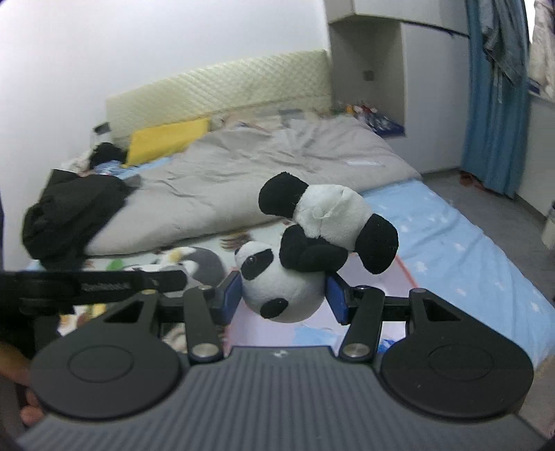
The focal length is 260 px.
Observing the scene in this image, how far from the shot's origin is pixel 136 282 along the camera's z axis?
134 millimetres

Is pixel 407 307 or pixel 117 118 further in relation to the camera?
pixel 117 118

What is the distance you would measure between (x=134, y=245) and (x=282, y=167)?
0.579 meters

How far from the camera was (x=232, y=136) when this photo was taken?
116.7cm

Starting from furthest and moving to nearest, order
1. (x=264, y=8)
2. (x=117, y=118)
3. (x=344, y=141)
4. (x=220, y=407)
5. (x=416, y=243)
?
(x=117, y=118) → (x=264, y=8) → (x=344, y=141) → (x=416, y=243) → (x=220, y=407)

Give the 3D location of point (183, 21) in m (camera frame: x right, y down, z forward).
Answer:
(-0.753, -1.478, 1.452)

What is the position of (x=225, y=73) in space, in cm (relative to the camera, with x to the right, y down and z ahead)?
(-41.8, -105.0, 167.3)

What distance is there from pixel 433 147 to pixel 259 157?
1568 mm

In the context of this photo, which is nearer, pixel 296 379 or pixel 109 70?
pixel 296 379

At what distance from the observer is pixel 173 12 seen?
139.4cm

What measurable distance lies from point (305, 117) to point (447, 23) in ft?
4.554

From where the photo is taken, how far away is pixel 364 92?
1897 millimetres

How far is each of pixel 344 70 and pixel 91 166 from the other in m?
2.136

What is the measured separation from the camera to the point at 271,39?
5.405ft

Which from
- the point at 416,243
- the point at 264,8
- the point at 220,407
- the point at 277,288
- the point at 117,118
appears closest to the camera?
the point at 220,407

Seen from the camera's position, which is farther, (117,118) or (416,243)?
(117,118)

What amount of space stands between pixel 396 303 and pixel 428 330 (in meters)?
0.025

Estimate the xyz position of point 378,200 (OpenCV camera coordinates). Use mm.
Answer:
(313, -47, 798)

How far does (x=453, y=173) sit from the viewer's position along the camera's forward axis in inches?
78.08

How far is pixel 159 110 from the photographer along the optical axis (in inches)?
67.33

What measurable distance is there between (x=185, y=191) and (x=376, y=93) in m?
1.767

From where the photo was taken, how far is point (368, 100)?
1.939 metres

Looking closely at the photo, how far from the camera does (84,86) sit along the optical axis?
1493 mm
